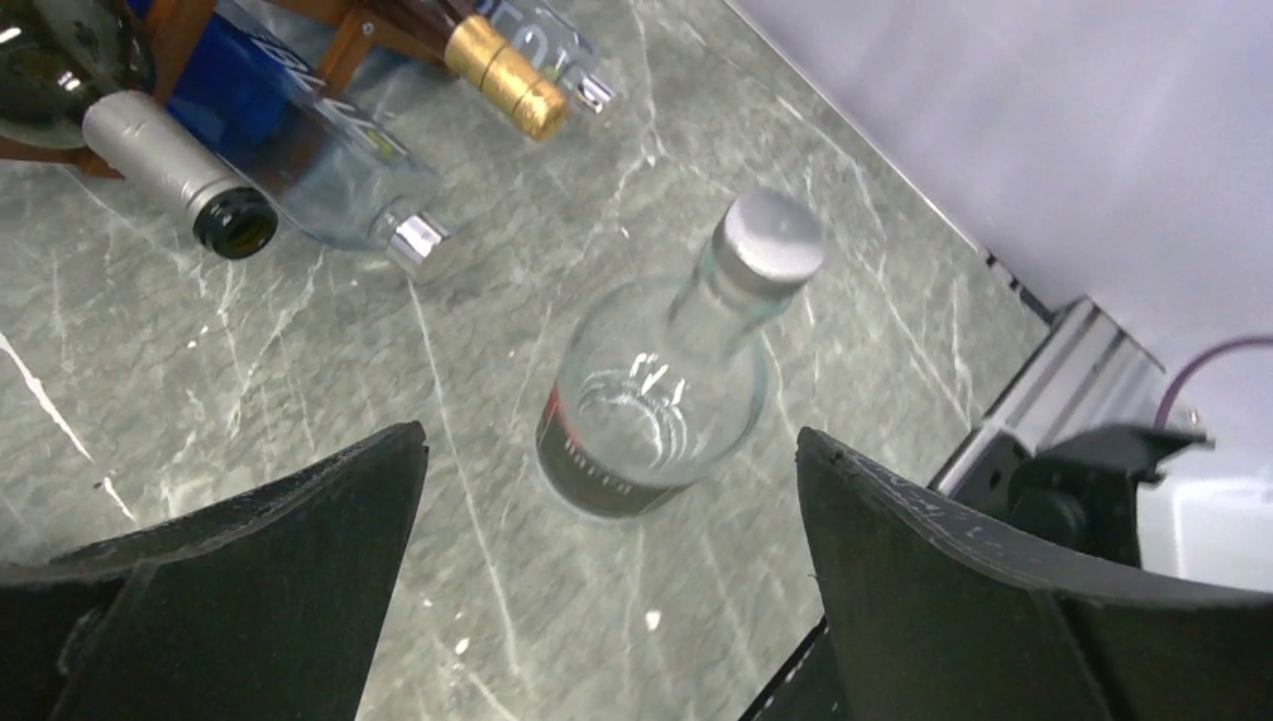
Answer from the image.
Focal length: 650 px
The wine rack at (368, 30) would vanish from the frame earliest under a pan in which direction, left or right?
right
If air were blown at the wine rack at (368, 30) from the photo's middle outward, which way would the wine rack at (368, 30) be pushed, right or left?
left
